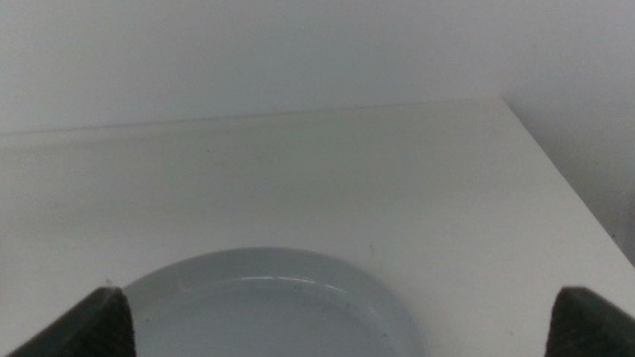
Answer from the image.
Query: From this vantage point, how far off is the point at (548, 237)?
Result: 45.2 centimeters
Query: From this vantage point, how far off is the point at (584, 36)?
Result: 63.9 centimeters
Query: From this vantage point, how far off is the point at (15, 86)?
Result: 62.9 centimeters
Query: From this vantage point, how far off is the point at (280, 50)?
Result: 62.7 centimeters
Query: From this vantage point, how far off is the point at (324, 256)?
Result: 41.2 centimeters
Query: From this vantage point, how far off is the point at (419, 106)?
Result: 65.3 centimeters
